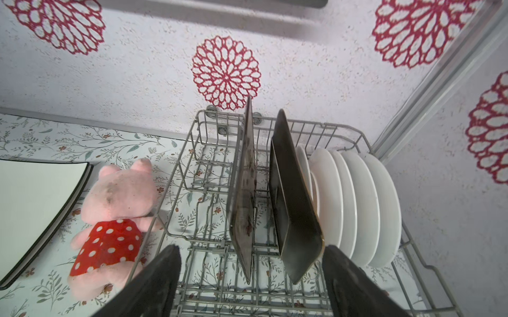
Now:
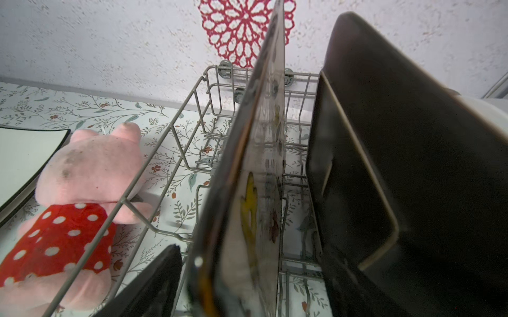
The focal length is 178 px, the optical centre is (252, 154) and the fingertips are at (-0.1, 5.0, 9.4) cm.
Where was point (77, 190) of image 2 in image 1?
[117, 211]
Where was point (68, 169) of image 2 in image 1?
[110, 197]
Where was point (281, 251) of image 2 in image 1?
[253, 242]
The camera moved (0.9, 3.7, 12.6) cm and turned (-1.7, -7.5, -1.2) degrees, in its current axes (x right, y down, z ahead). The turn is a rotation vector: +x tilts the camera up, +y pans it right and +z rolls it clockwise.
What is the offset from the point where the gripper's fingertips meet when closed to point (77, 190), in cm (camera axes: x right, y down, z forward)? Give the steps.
In image 1: (117, 211)
Lens distortion: small
With the camera's turn undone = (117, 211) rotated by (1.7, 7.5, 1.2) degrees = (151, 198)
Shift in x = 151 − 77 = 74 px
Pixels from centre = 151 − 252 = -101 px
Depth = (focal length × move right − pixels from centre × move ahead) ÷ shift = (178 × 0.9 − (-101) × 12.6) ÷ 74 = (160.2 − (-1272.6)) ÷ 74 = 1432.8 ÷ 74 = 19.4 cm
Right of the camera ≈ -19.1 cm
Down from the camera ≈ 3.7 cm
From the fingertips = (right, down, depth) − fingertips = (-19.1, 3.7, 19.4) − (-0.1, 5.0, 9.4) = (-19.0, -1.3, 10.0) cm
Between the fingers? no
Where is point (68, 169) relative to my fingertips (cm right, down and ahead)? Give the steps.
In image 1: (110, 197)
Lens distortion: small
With the camera's turn undone = (110, 197) rotated by (1.7, 7.5, 1.2) degrees = (145, 185)
Shift in x = 145 − 68 = 77 px
Pixels from centre = 145 − 252 = -107 px
Depth = (focal length × move right − pixels from centre × move ahead) ÷ shift = (178 × 0.9 − (-107) × 12.6) ÷ 77 = (160.2 − (-1348.2)) ÷ 77 = 1508.4 ÷ 77 = 19.6 cm
Right of the camera = (x − centre x) × depth ÷ focal length = (68 − 252) × 19.6 ÷ 178 = -20.3 cm
Down from the camera = (y − centre y) × depth ÷ focal length = (169 − 154) × 19.6 ÷ 178 = 1.7 cm
From the fingertips = (right, down, depth) − fingertips = (-20.3, 1.7, 19.6) − (-0.1, 5.0, 9.4) = (-20.2, -3.3, 10.2) cm
Between the fingers? no
